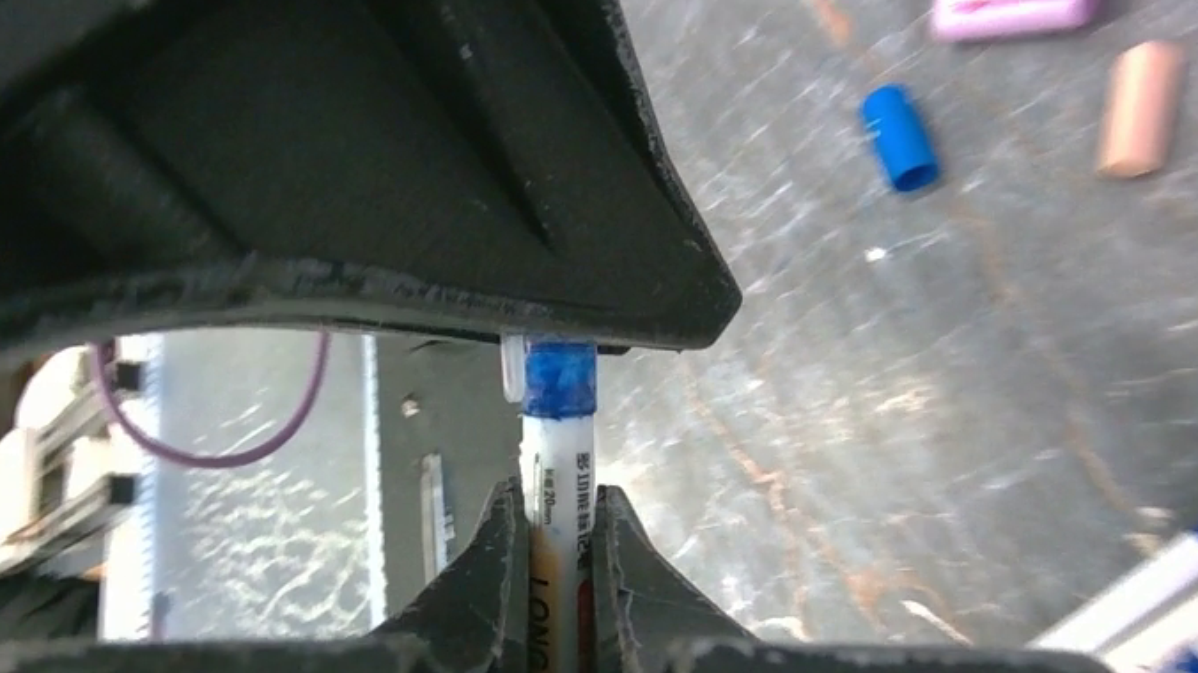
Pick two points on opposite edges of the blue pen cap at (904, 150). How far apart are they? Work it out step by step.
Actual size ~ 3.2 cm
Opposite edges: (877, 91), (920, 186)
Size in the image = sqrt((920 - 877)**2 + (186 - 91)**2) = 104 px
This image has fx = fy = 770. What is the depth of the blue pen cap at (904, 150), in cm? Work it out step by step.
Depth = focal length * actual size / size in the image = 770 * 3.2 / 104 = 23.7 cm
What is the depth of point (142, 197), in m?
0.064
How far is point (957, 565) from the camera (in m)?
0.218
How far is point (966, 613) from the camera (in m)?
0.214
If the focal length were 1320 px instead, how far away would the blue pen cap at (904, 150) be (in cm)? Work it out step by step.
Depth = focal length * actual size / size in the image = 1320 * 3.2 / 104 = 40.6 cm
